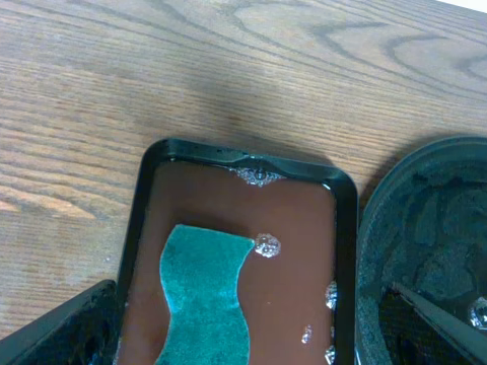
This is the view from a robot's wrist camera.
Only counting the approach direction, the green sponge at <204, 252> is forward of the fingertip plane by 0.140 metres.
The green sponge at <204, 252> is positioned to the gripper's left.
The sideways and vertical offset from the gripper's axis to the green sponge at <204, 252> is 0.037 metres to the left and 0.093 metres down.
